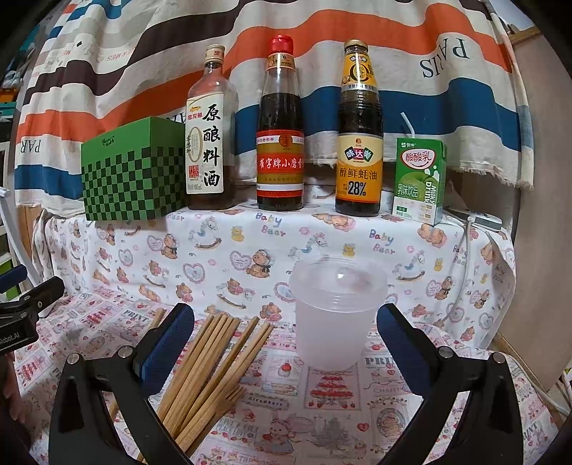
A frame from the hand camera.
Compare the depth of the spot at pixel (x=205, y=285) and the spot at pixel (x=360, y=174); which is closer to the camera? spot at pixel (x=360, y=174)
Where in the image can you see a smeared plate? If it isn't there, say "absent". absent
